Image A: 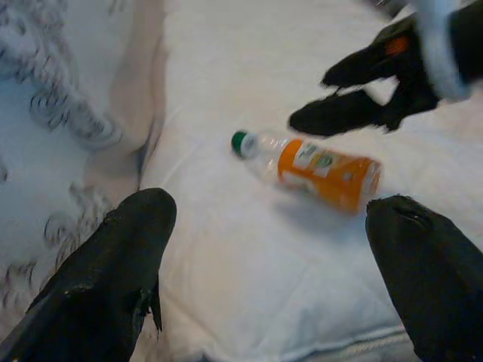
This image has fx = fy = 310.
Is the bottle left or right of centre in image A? Right.
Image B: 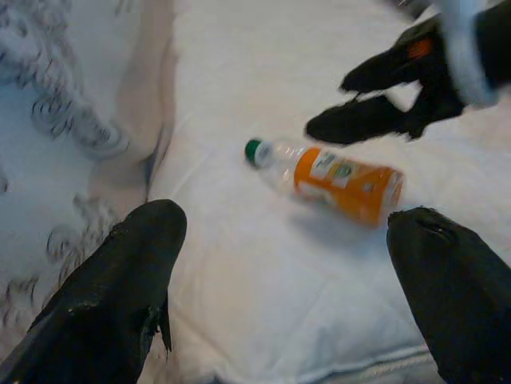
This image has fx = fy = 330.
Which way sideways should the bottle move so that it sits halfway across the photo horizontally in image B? Left.
